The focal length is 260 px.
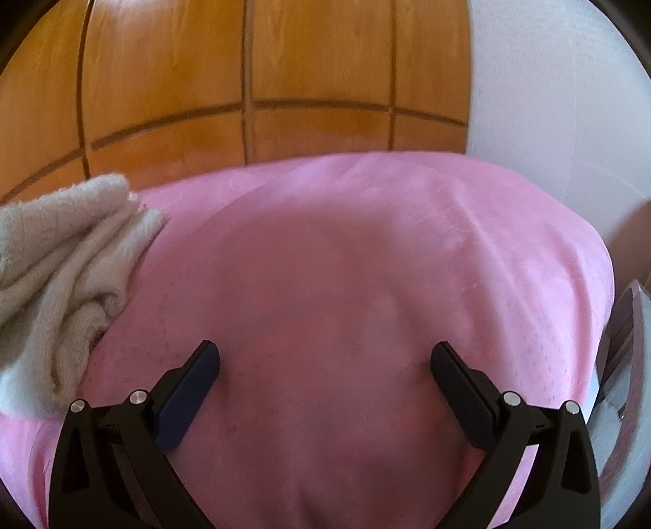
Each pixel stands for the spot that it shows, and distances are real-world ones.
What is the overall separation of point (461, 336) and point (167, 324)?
173 millimetres

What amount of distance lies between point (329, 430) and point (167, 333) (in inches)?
4.19

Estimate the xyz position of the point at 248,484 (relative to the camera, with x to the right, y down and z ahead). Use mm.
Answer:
(-30, 86, 69)

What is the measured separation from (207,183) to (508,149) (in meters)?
0.76

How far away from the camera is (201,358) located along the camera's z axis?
0.09m

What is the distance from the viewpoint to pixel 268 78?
0.39 meters

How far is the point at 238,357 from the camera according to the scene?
118 millimetres

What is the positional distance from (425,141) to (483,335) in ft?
2.12

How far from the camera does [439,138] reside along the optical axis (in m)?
0.62

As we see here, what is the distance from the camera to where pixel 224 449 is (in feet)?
0.26

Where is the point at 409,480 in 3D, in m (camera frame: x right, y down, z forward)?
(0.034, 0.085, 0.071)

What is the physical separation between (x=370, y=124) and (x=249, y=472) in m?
0.62

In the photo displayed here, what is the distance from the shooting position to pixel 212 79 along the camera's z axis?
1.144 ft

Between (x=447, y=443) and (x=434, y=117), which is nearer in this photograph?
(x=447, y=443)

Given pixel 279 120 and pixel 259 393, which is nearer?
pixel 259 393

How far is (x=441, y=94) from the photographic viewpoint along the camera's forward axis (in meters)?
0.54

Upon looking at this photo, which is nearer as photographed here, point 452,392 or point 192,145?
point 452,392

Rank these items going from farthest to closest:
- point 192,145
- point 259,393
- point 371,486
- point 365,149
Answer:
1. point 365,149
2. point 192,145
3. point 259,393
4. point 371,486

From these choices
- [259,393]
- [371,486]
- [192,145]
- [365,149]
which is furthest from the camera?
[365,149]

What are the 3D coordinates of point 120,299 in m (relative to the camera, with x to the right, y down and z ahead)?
(-0.149, 0.024, 0.141)

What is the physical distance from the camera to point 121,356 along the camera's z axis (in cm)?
11.0

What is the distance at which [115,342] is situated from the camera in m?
0.12

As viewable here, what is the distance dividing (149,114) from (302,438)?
53.9 centimetres
